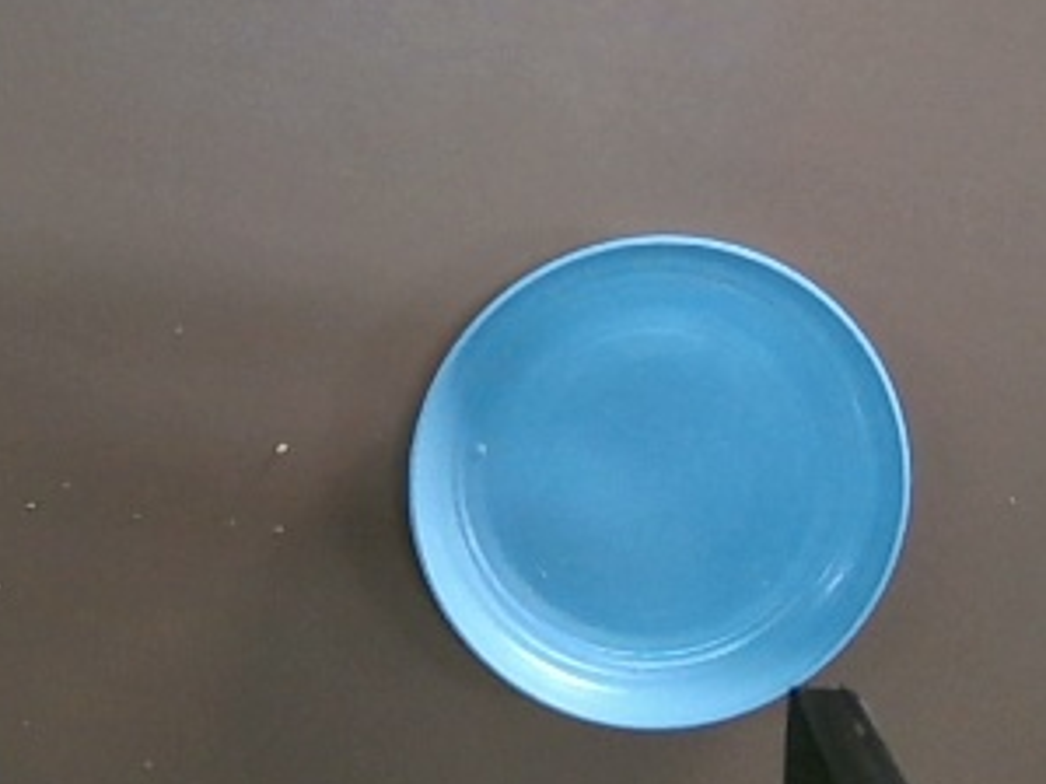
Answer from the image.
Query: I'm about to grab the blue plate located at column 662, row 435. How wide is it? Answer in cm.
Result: 19.9 cm
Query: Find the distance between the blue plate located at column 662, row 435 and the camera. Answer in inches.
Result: 21.8 in
